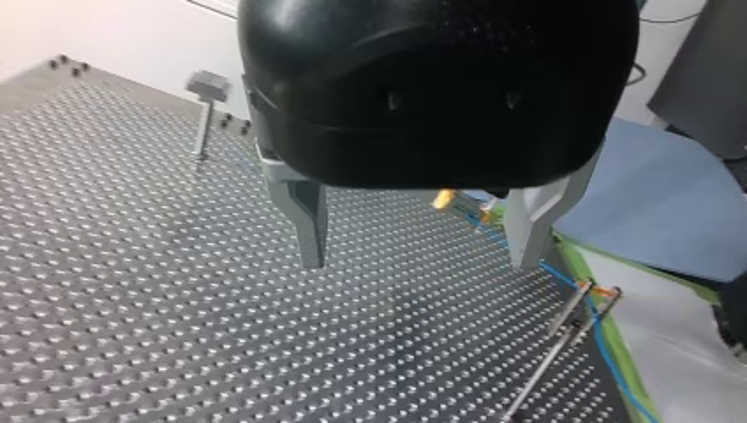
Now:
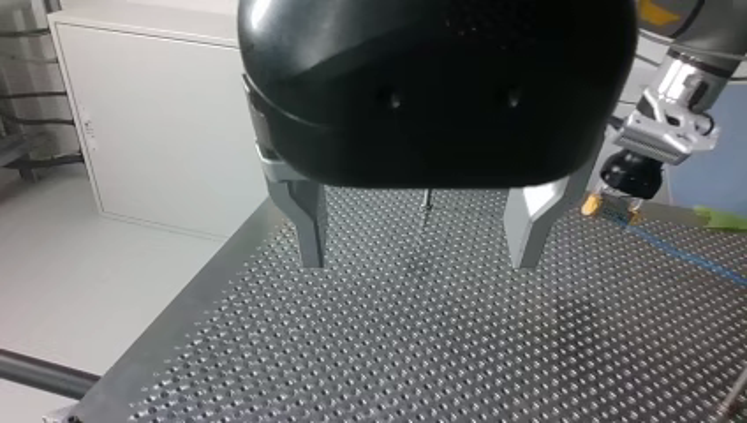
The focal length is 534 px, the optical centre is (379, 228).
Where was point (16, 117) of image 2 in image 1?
out of view
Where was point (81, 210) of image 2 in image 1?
out of view
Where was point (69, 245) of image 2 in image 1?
out of view
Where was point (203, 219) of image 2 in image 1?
out of view
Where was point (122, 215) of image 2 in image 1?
out of view
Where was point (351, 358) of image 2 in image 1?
[30, 344]
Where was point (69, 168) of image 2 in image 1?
out of view
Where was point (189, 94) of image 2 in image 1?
out of view
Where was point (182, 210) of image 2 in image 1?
out of view
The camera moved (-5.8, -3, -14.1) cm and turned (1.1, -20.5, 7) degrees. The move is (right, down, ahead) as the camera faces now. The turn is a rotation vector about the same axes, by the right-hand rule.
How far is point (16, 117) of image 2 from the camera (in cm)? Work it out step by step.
Same point in image 1: out of view, so can't triangulate
Depth by eye ≈ 214.3 cm
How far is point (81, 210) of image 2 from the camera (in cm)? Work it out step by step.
Same point in image 1: out of view, so can't triangulate
Depth by eye ≈ 210.6 cm
